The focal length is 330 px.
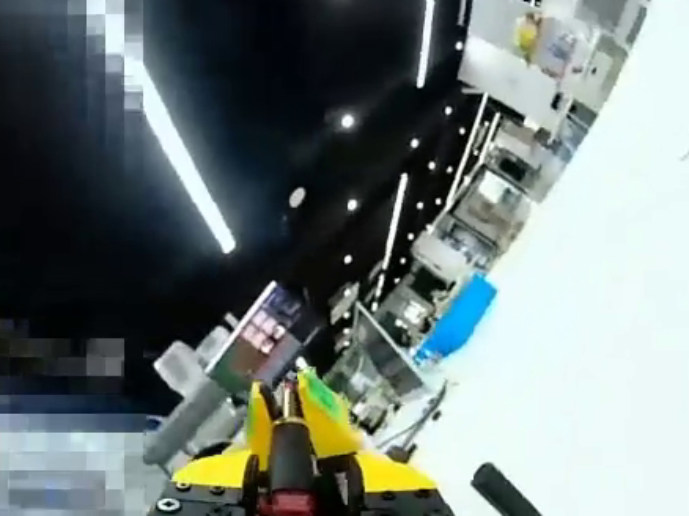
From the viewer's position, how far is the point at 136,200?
2.211 m

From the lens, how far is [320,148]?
364.9 cm

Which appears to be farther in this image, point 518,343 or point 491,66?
point 491,66

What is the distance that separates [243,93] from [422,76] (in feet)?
9.423

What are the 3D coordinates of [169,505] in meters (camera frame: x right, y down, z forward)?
(-0.048, 0.069, 0.064)

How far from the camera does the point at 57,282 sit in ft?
6.274

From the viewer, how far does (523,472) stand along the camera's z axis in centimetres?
19.0

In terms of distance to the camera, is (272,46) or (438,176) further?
(438,176)

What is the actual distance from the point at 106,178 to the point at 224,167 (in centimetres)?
110.8

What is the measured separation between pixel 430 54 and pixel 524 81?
4.762 ft

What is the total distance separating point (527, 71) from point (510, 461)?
17.137ft

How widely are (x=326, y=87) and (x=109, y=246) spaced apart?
8.446ft

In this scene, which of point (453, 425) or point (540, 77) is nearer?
point (453, 425)

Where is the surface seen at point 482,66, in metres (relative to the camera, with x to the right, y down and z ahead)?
(2.246, -3.093, 4.351)

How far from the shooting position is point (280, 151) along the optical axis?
3.235 m

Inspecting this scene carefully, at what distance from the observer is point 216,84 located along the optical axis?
87.48 inches

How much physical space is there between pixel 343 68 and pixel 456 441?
140.85 inches

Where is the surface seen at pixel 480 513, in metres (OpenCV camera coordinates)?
(0.117, 0.198, 0.190)

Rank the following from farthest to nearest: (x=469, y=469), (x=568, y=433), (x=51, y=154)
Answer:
(x=51, y=154) > (x=469, y=469) > (x=568, y=433)

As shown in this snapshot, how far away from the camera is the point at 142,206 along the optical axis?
90.20 inches

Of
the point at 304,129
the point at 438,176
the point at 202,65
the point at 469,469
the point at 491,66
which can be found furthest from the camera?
the point at 438,176

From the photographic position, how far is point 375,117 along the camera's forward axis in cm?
403.7

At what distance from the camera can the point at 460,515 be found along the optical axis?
214 mm
